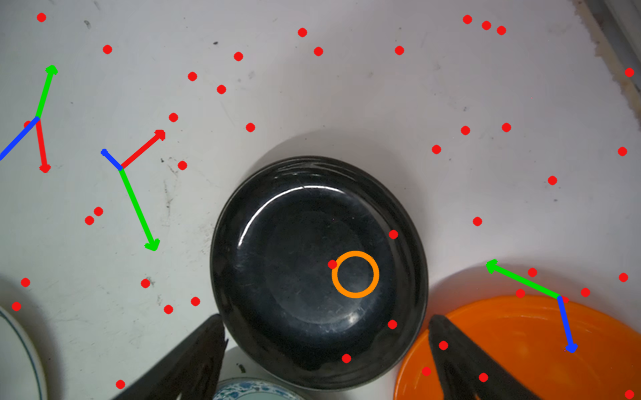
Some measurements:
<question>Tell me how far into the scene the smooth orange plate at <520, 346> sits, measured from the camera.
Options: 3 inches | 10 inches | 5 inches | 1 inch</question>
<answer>5 inches</answer>
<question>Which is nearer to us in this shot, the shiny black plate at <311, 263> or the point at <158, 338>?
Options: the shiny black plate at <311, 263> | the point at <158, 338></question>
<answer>the shiny black plate at <311, 263></answer>
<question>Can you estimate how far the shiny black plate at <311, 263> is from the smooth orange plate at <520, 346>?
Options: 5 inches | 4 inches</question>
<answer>5 inches</answer>
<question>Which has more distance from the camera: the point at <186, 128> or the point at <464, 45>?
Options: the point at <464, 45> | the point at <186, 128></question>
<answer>the point at <186, 128></answer>
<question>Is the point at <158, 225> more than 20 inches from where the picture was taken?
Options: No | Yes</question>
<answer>No</answer>
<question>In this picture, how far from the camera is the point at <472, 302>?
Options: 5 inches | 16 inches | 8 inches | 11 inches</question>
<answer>5 inches</answer>
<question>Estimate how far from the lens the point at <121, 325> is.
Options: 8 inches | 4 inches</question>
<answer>8 inches</answer>
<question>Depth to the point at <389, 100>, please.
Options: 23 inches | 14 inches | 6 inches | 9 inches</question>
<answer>6 inches</answer>
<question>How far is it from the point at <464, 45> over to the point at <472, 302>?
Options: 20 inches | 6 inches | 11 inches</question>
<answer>6 inches</answer>
